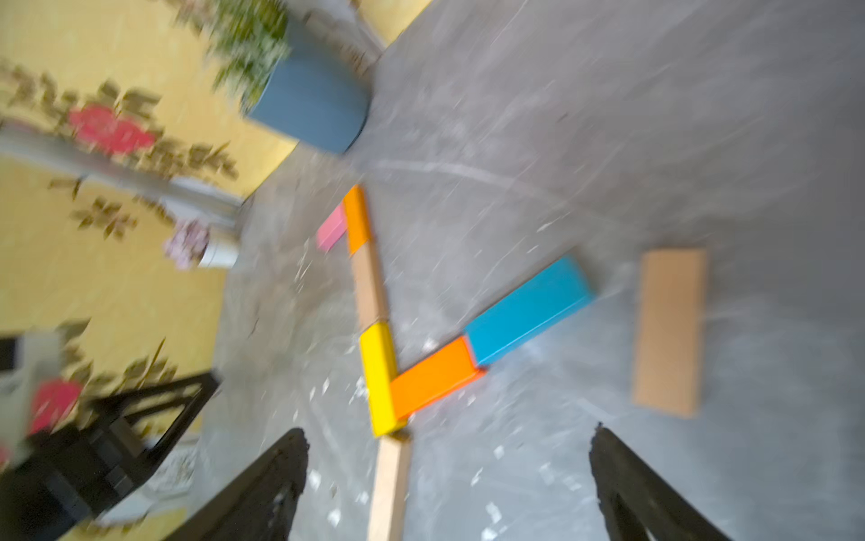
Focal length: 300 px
Q1. Please say distance from gripper finger tip until the blue block at 529,309.
A1. 0.124 metres

Q2. Along the approach direction, how far must the gripper still advance to reach the loose tan block at 669,333?
A2. 0.063 metres

Q3. Is the loose tan block at 669,333 on the gripper's right or left side?
A3. Right

